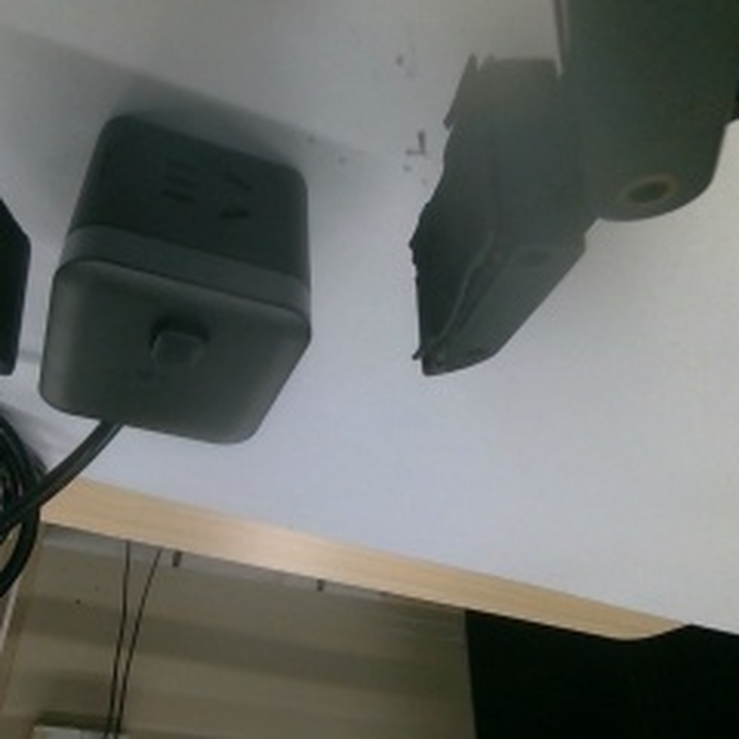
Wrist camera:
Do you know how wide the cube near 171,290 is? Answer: About 5.7 centimeters
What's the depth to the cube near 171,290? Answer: About 14.5 centimeters
